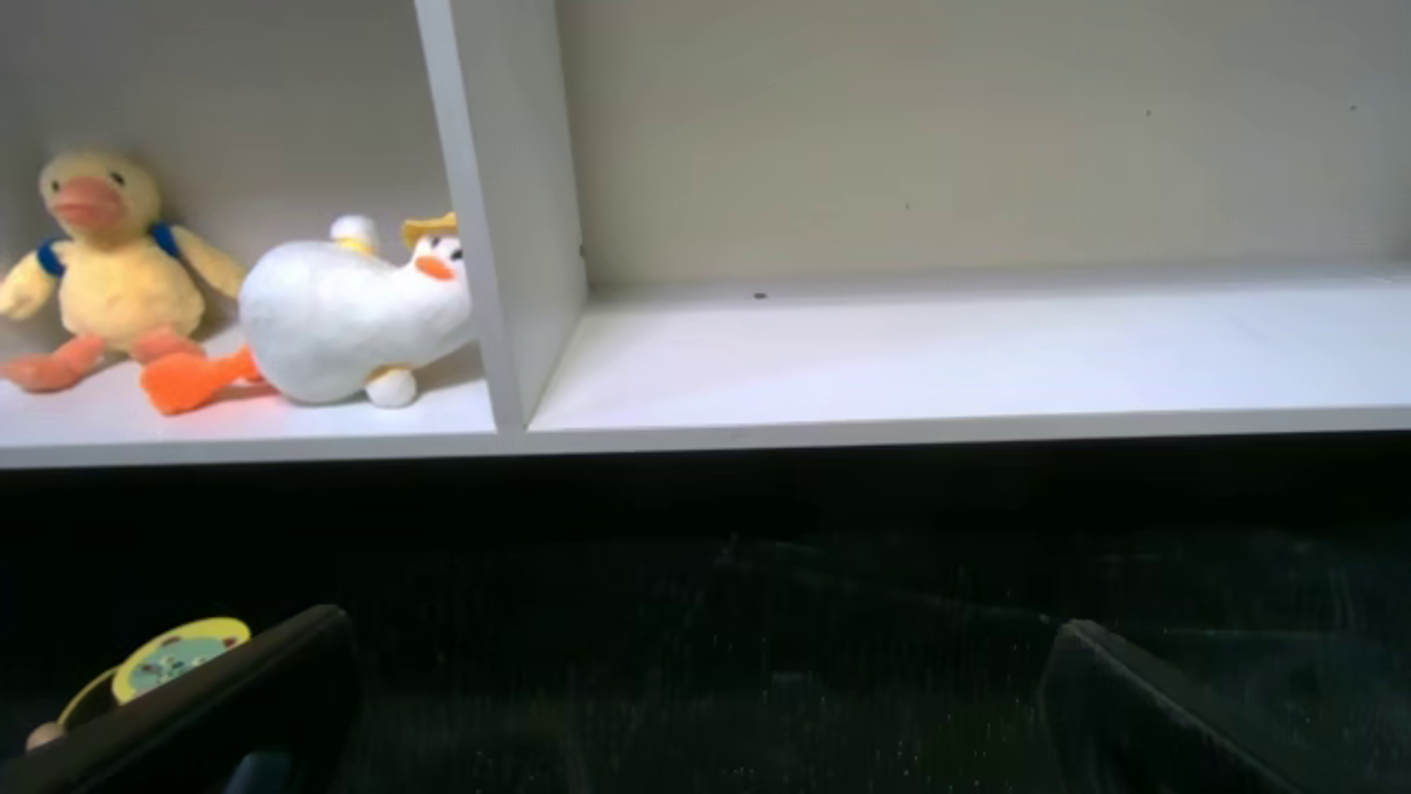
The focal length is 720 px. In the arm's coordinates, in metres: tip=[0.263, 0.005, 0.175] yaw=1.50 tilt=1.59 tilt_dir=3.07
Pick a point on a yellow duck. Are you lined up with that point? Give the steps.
Yellow duck: at (100, 252)
Going straight down, the gripper lands: below the picture
Error right in the picture ≈ -0.328 m
Error up in the picture ≈ 0.298 m
Picture right, in the arm's axes = (cos(yaw), sin(yaw)) = (cos(1.50), sin(1.50)) = (0.071, 0.997)
Picture up, in the arm's axes = (-sin(yaw), cos(yaw)) = (-0.997, 0.071)
Move = error right × picture right + error up × picture up = -0.328 × (0.071, 0.997) + 0.298 × (-0.997, 0.071) = (-0.320, -0.306) m
Target = tip + move = (0.263, 0.005) + (-0.320, -0.306) = (-0.057, -0.301) m
Distance to move = √((-0.320)² + (-0.306)²) = 0.443 m
Lined up (within 0.02 m)? 0.443 ≥ 0.02, so no
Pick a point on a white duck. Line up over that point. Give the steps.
White duck: at (342, 320)
Going straight down, the gripper lands: below the picture
Error right in the picture ≈ -0.168 m
Error up in the picture ≈ 0.228 m
Picture right, in the arm's axes = (cos(yaw), sin(yaw)) = (cos(1.50), sin(1.50)) = (0.071, 0.997)
Picture up, in the arm's axes = (-sin(yaw), cos(yaw)) = (-0.997, 0.071)
Move = error right × picture right + error up × picture up = -0.168 × (0.071, 0.997) + 0.228 × (-0.997, 0.071) = (-0.239, -0.151) m
Target = tip + move = (0.263, 0.005) + (-0.239, -0.151) = (0.024, -0.146) m
Distance to move = √((-0.239)² + (-0.151)²) = 0.283 m
Lined up to begin with (within 0.02 m)? 0.283 ≥ 0.02, so no
